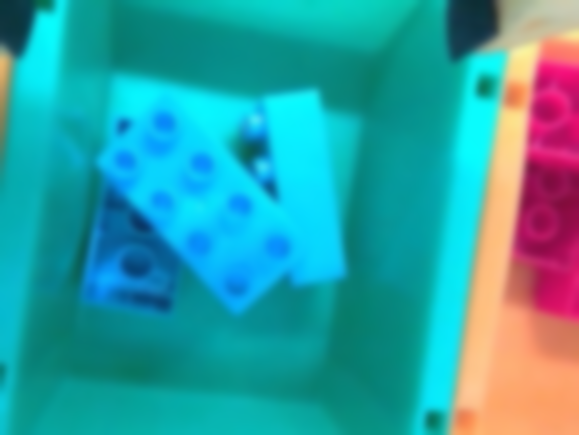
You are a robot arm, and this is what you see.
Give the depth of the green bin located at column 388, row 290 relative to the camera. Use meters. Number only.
0.170
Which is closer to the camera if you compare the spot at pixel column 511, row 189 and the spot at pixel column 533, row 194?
spot at pixel column 511, row 189
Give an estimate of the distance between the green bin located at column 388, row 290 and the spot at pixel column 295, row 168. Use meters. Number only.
0.049
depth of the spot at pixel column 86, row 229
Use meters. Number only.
0.175
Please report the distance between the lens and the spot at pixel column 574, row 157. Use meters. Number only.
0.186
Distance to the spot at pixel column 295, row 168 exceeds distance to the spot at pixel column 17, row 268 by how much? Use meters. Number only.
0.059
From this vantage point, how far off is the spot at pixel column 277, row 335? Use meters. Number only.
0.209
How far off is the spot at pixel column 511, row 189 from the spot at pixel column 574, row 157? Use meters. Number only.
0.053
